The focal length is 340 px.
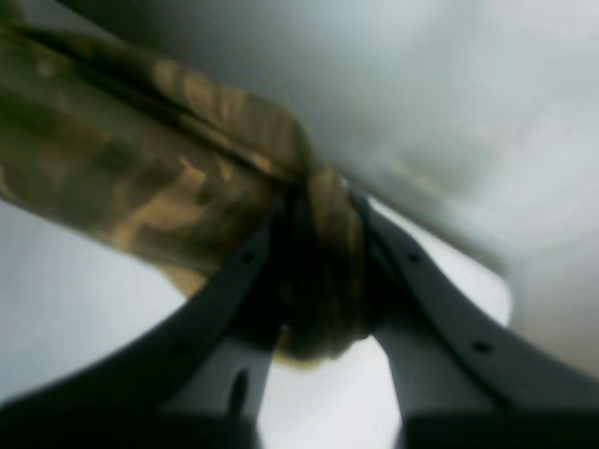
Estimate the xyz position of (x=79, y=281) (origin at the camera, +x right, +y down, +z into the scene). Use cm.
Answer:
(-28.8, 7.5, 48.0)

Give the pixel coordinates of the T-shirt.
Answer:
[119, 163]

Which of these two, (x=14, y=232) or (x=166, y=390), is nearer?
(x=166, y=390)

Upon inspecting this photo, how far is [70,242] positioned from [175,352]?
20.65 inches

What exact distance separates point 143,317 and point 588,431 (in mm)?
510

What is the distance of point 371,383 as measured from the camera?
488 millimetres

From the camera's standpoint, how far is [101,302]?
47.5 centimetres

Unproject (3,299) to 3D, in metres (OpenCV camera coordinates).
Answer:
(-0.367, 0.093, 0.459)

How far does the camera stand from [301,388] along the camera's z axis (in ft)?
1.55

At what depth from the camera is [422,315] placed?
64 millimetres

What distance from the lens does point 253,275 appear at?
0.08 meters

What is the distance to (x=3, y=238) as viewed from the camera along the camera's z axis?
0.48 m

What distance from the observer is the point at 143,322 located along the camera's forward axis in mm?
472

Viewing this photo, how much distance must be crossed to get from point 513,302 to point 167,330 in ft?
2.11

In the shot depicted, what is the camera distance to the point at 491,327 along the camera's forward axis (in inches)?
2.37

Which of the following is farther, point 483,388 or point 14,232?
point 14,232

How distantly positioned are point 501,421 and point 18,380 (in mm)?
554

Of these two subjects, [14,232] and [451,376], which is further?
[14,232]
